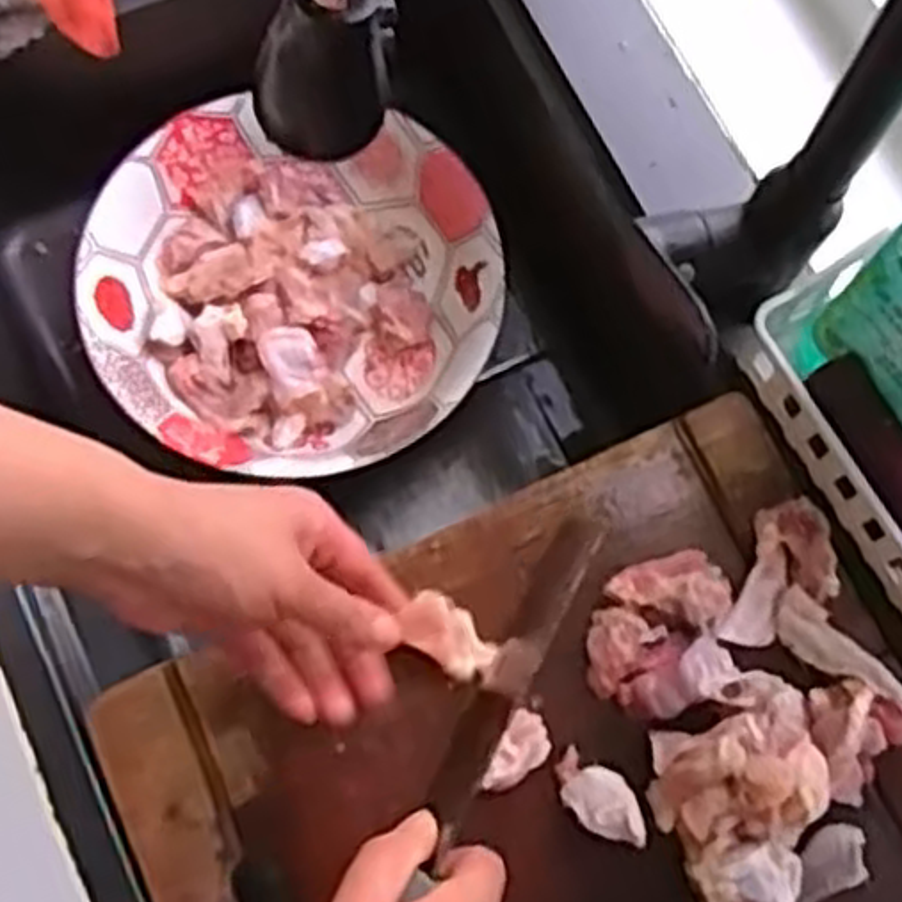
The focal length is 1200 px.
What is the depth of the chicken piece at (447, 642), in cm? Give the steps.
Edge pixels: (404, 604), (489, 666)
True size ≈ 5.0 cm
Apparent size = √((489 - 404)² + (666 - 604)²) = 105 px
Depth = focal length · true size / apparent size = 1200 · 5.0 / 105 = 57.1 cm
